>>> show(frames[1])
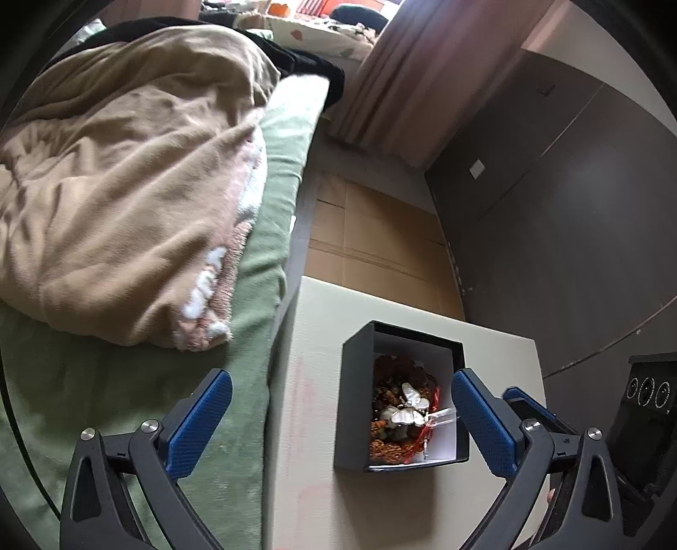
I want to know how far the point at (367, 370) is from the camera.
18.5 cm

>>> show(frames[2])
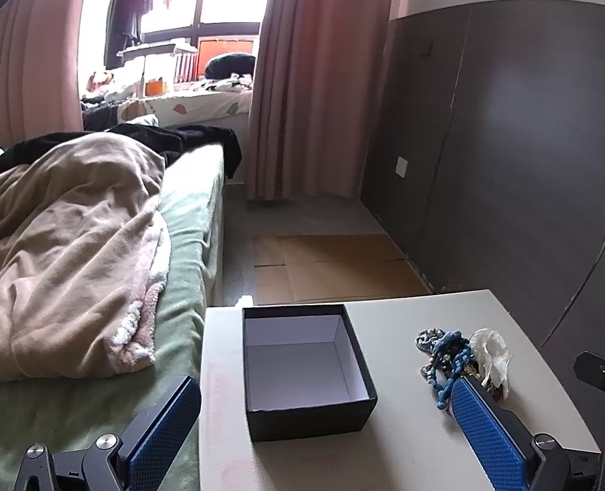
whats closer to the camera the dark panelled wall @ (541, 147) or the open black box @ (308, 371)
the open black box

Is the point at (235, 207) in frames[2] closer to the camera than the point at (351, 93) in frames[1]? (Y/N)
N

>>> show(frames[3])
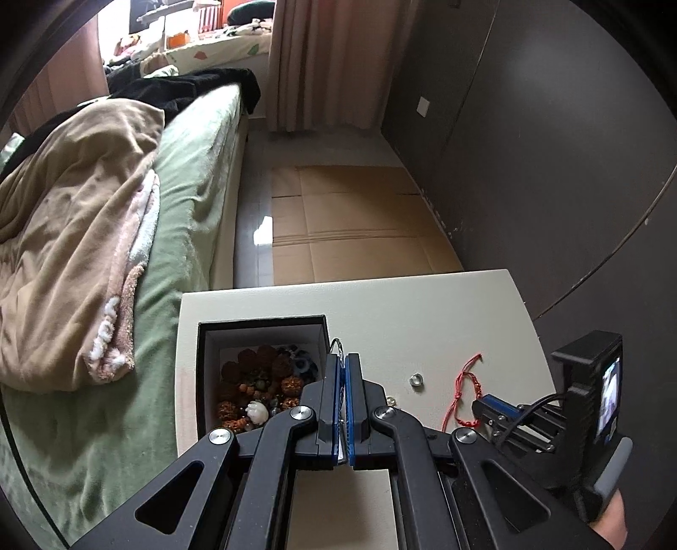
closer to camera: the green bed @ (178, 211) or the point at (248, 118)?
the green bed @ (178, 211)

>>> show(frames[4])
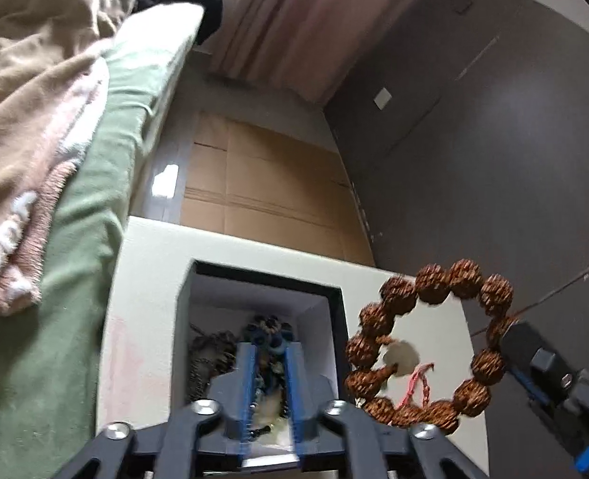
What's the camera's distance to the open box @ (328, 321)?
19.7 cm

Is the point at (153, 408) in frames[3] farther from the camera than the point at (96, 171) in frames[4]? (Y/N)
N

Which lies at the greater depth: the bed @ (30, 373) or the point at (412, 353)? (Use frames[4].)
the point at (412, 353)

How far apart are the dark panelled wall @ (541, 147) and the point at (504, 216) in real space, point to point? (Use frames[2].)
25.3 cm

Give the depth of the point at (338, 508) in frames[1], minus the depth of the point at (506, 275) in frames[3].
-16.6 cm

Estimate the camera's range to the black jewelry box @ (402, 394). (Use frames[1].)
21.2 cm

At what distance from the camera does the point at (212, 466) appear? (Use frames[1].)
15.3 cm

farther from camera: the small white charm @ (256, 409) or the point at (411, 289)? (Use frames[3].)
the point at (411, 289)

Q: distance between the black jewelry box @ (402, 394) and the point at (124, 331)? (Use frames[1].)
23.4 cm

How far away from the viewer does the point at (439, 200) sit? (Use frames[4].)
85.5 cm

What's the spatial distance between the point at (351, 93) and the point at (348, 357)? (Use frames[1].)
138.7 cm

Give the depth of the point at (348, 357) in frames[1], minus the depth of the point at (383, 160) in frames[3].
-103.4 cm

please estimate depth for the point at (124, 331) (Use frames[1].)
14.4 cm

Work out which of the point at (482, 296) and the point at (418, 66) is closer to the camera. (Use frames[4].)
the point at (482, 296)

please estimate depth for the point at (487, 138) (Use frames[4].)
70.9 cm

